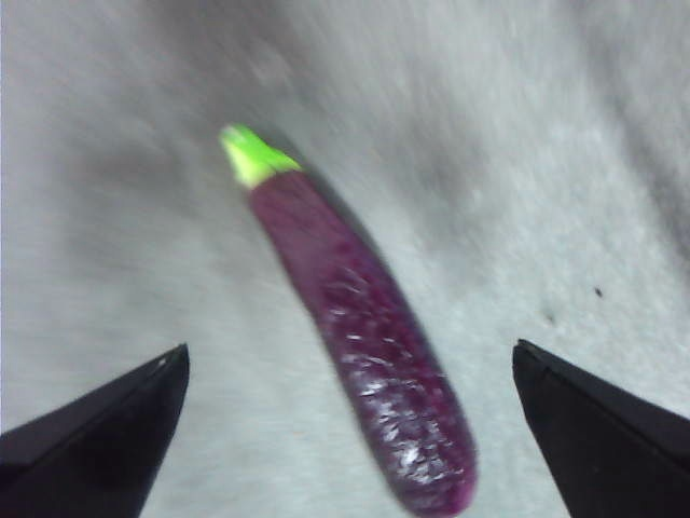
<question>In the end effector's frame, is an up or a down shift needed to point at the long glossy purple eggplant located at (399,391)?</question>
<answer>Down</answer>
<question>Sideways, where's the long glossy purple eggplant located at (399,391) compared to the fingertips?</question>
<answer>Right: 1.7 centimeters</answer>
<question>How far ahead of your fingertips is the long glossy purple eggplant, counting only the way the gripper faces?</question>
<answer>3.7 centimeters</answer>
